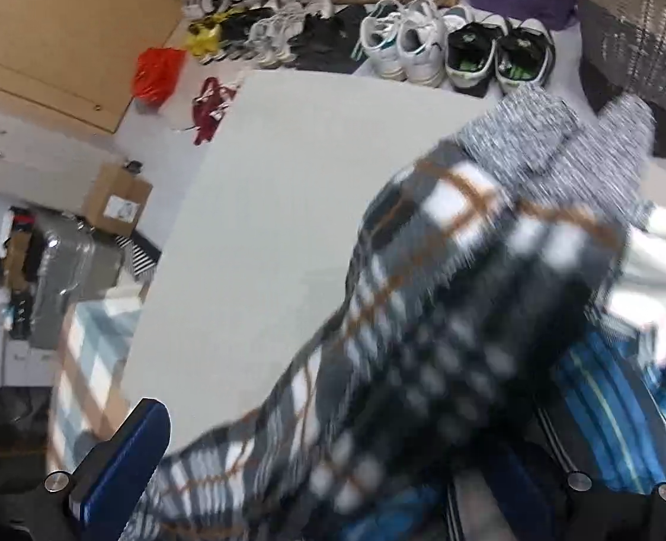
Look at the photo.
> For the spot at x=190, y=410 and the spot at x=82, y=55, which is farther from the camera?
the spot at x=82, y=55
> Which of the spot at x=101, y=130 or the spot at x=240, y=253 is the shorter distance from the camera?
the spot at x=240, y=253
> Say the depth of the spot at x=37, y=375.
~120.1 cm
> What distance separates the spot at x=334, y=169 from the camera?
~23.5 cm
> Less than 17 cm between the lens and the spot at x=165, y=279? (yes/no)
no
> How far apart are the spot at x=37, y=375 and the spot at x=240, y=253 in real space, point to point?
~165.1 cm
